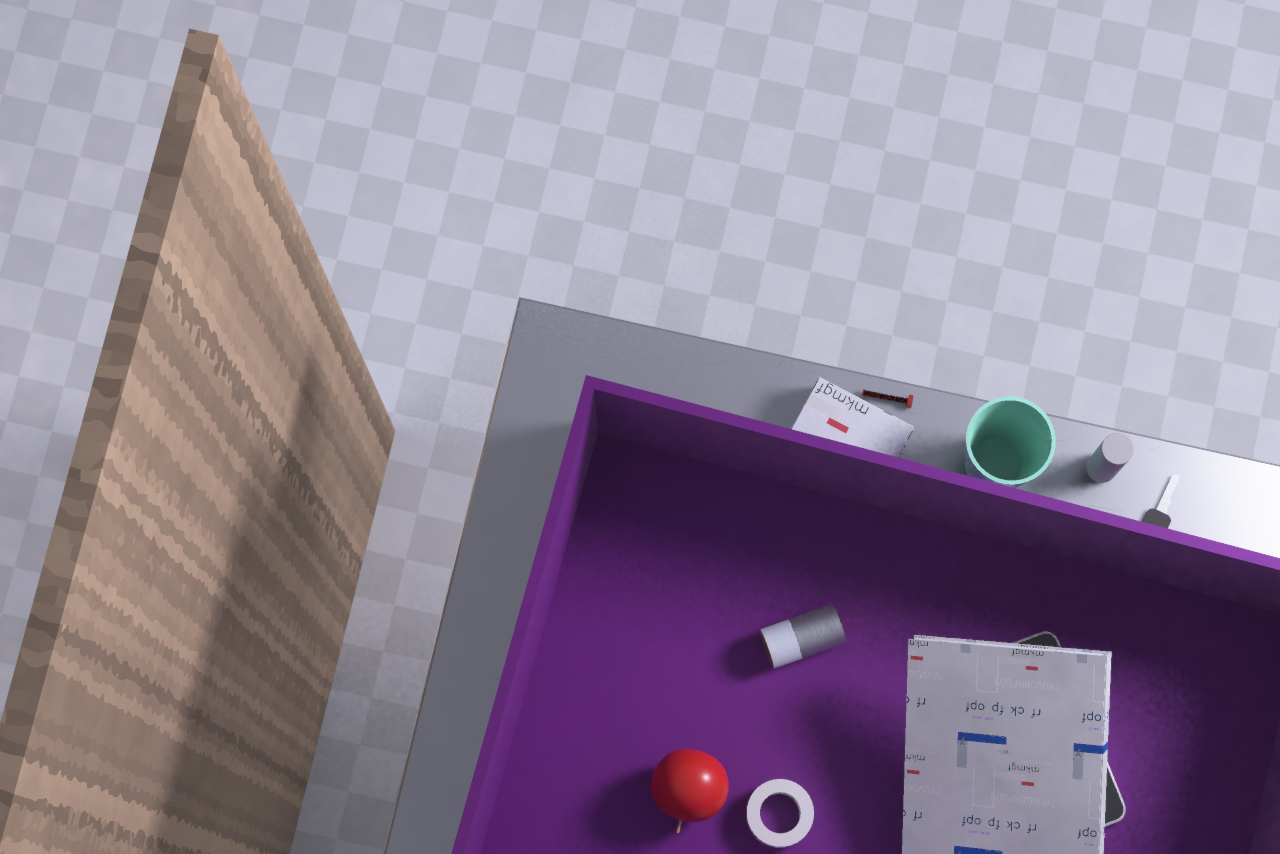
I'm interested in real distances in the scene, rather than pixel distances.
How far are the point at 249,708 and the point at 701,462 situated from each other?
53.1 cm

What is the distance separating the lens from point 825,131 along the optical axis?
10.431ft

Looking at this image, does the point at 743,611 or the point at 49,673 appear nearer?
the point at 49,673

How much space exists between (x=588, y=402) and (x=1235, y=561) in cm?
49.7

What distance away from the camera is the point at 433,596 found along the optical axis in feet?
10.092

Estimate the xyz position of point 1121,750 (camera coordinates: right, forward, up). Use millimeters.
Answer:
(381, 2238, -256)

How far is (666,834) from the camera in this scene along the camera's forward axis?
87.63 inches

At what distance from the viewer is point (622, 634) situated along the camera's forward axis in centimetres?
225.7

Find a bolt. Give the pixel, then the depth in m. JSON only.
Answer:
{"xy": [890, 397], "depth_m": 2.290}

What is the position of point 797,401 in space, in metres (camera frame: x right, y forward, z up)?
(0.128, 2.298, 0.021)

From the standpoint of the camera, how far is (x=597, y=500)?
7.477ft

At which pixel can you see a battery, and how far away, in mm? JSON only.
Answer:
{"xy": [803, 636], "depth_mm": 2224}

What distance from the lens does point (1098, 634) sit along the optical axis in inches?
88.82

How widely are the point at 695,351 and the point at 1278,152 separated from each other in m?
1.123

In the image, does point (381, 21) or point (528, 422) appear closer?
point (528, 422)

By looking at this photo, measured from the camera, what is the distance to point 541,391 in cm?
230.0

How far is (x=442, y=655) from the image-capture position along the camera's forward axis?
225.8 cm

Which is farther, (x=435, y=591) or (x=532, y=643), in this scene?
(x=435, y=591)

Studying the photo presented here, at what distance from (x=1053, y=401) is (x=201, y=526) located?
1257 mm
